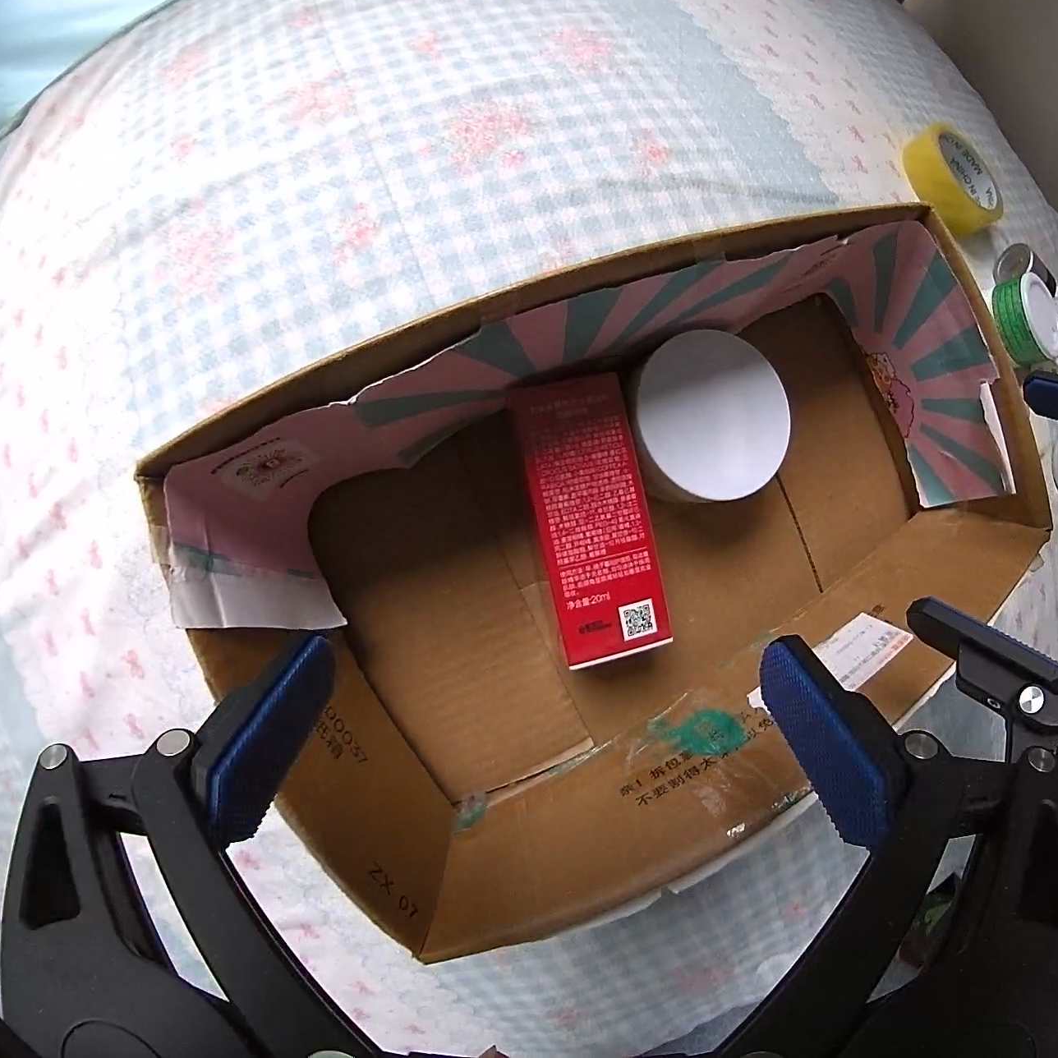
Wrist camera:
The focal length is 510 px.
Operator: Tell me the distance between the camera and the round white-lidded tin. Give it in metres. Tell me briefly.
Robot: I'd estimate 0.184 m.
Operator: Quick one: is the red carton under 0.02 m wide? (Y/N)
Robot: N
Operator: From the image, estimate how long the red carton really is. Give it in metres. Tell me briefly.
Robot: Maybe 0.101 m.
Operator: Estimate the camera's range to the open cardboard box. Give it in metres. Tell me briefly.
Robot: Looks like 0.143 m.
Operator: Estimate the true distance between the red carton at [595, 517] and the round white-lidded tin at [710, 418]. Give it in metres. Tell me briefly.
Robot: Close to 0.059 m.
